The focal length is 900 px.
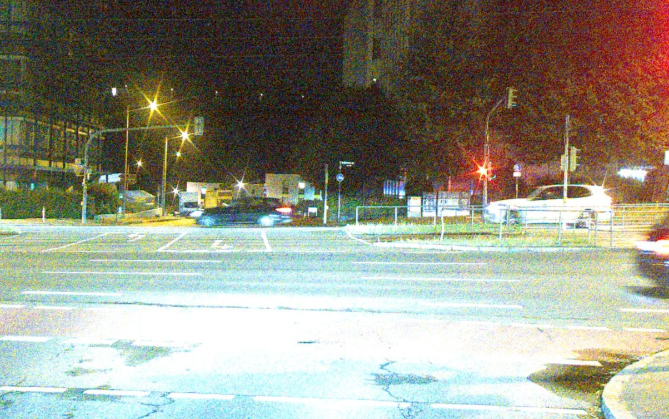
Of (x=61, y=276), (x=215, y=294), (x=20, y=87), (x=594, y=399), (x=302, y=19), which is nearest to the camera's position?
(x=594, y=399)

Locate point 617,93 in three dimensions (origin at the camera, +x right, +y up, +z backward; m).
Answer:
(16.01, 6.28, -50.97)

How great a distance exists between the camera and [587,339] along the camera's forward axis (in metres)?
10.4

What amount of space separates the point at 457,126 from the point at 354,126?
7.13m

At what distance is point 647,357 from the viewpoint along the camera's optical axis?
30.5 ft

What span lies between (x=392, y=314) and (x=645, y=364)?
13.2 feet

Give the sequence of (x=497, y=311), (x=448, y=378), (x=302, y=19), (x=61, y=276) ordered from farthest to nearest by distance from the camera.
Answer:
(x=302, y=19)
(x=61, y=276)
(x=497, y=311)
(x=448, y=378)

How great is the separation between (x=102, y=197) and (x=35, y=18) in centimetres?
1381

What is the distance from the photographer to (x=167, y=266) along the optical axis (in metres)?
19.0

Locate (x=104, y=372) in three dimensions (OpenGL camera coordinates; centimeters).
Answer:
(-198, -133, -771)

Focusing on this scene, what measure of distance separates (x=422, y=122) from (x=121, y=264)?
36.9 m

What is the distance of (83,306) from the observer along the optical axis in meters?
12.1

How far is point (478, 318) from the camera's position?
11961 millimetres

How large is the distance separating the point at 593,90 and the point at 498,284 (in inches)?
1509

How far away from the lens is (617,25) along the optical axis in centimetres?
5218

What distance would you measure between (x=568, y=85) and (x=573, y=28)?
3526mm

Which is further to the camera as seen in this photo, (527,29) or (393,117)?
(393,117)

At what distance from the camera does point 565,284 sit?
16.5 meters

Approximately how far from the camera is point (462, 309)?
12828 millimetres

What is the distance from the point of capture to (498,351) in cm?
952

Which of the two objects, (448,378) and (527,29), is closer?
(448,378)

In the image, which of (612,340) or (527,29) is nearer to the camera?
(612,340)

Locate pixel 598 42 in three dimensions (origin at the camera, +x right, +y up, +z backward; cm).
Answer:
(1548, 937, -5283)
